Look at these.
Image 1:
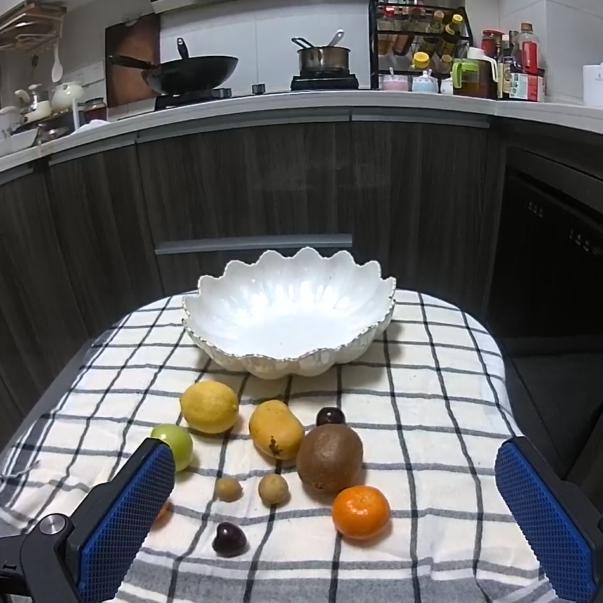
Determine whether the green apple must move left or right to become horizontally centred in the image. Right
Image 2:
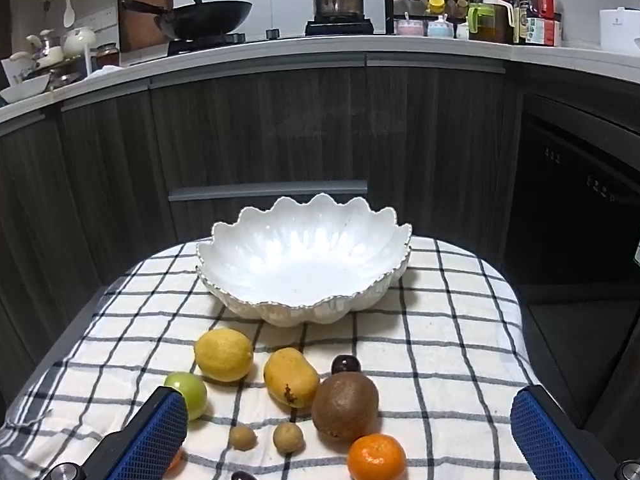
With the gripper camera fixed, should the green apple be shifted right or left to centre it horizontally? Right
